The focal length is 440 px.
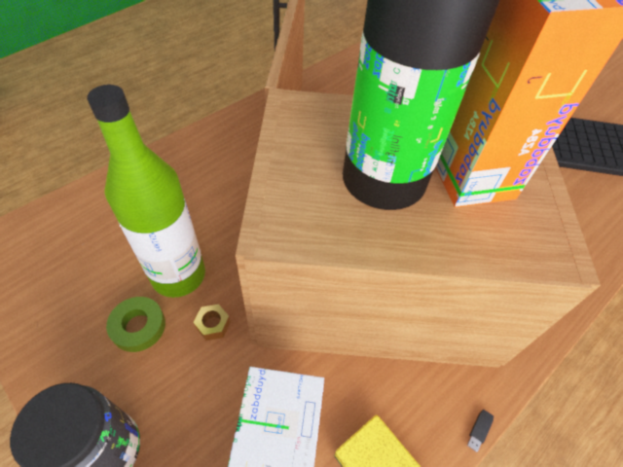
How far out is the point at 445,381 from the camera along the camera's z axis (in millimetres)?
547

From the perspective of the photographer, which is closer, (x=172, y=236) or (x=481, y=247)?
(x=481, y=247)

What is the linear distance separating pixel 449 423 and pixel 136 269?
455mm

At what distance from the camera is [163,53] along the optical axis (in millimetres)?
2279

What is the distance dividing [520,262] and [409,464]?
0.246 m

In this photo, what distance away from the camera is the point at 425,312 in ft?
1.474

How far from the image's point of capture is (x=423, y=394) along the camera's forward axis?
1.762 feet

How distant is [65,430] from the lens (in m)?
0.383

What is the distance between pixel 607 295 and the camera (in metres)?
0.629

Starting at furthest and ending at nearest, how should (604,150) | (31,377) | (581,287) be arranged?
1. (604,150)
2. (31,377)
3. (581,287)

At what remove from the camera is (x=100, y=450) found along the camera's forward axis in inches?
15.51

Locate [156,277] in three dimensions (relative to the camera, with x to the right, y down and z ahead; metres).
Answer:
(-0.197, 0.056, 0.556)

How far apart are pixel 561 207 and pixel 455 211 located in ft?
0.358

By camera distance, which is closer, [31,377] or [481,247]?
[481,247]

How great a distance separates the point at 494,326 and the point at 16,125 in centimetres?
215.6

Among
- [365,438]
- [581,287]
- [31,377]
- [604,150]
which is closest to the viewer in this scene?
[581,287]

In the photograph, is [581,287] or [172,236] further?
[172,236]

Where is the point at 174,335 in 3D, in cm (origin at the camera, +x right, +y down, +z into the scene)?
(-17.6, 13.1, 56.7)

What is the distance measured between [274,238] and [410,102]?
6.60 inches

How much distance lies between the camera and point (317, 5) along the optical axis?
262.3 cm

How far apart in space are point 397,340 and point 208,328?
233 millimetres

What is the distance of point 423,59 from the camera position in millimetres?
296

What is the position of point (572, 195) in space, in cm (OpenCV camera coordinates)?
(43.9, -6.5, 73.8)
